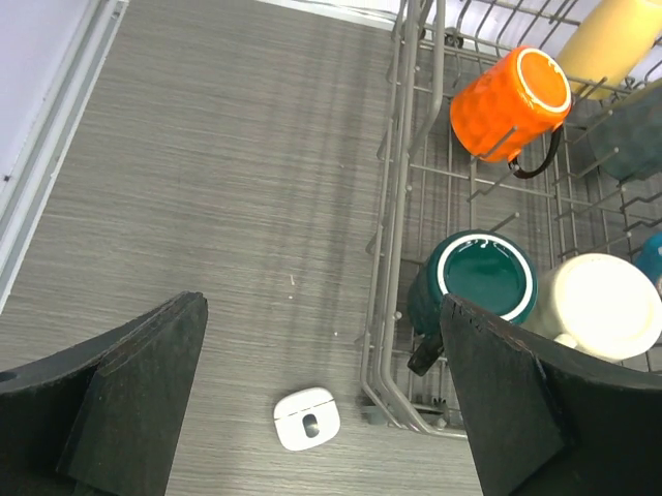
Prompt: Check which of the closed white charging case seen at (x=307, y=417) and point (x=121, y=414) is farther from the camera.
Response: The closed white charging case seen at (x=307, y=417).

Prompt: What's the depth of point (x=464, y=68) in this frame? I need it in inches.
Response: 21.0 inches.

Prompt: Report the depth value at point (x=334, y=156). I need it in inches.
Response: 17.9 inches.

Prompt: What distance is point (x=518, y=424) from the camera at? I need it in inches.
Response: 3.5 inches.

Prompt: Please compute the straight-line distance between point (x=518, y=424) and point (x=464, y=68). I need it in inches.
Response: 21.3 inches.

